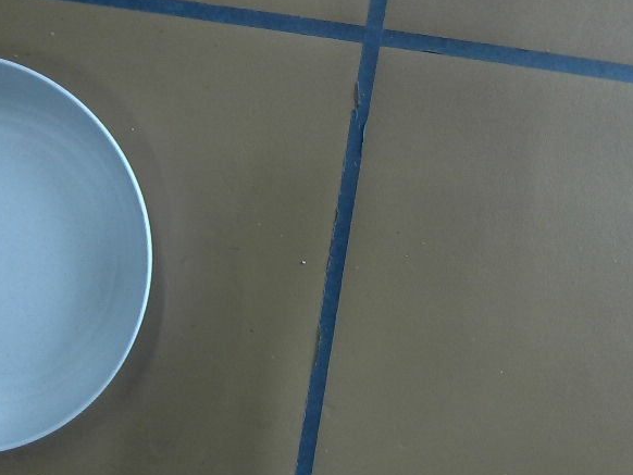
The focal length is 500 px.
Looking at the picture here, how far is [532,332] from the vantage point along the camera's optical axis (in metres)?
0.303

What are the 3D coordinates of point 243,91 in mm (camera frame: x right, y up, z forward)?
(-44, 88, 304)

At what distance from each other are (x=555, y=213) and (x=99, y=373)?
11.17 inches

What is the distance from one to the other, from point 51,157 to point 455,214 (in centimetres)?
24.4

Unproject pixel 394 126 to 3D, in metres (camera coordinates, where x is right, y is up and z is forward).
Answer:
(0.047, 0.067, 0.301)

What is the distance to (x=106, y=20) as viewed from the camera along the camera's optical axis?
305 millimetres

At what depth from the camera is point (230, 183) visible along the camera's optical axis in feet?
1.004

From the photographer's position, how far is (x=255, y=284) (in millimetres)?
308

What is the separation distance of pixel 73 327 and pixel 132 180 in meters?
0.096

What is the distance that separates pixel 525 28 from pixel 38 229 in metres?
0.315

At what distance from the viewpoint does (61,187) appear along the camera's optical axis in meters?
0.303

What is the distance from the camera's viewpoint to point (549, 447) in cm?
30.5

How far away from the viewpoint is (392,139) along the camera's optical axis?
30.2 centimetres

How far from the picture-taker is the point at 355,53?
11.83 inches

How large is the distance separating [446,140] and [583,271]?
114 mm

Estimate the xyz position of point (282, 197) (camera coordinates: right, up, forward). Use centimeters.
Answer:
(-2.1, 2.4, 30.5)

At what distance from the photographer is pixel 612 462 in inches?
11.98

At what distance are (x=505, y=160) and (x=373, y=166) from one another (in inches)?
3.11
